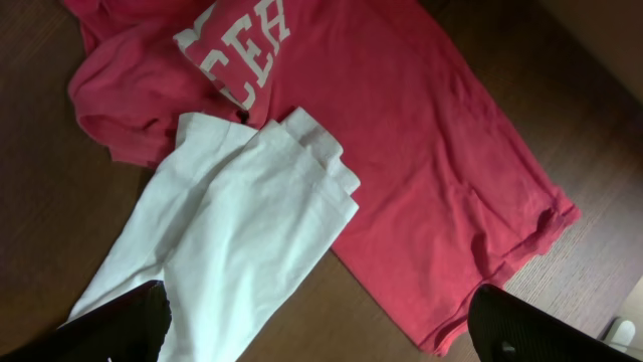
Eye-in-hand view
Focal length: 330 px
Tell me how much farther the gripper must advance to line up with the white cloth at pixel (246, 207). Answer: 19.3 centimetres
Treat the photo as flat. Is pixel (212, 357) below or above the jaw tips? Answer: below
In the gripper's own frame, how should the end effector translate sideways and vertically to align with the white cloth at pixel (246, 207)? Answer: left: 6.8 centimetres and down: 7.8 centimetres
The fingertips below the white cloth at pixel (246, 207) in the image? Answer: yes
